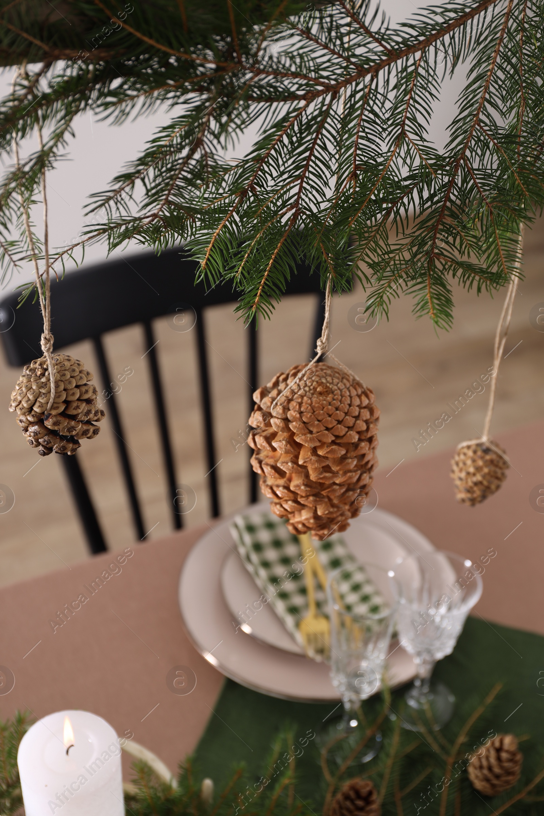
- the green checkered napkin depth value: 1.097 m
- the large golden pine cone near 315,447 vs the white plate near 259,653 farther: the white plate
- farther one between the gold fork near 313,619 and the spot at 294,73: the gold fork near 313,619
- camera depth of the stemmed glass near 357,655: 0.944 m
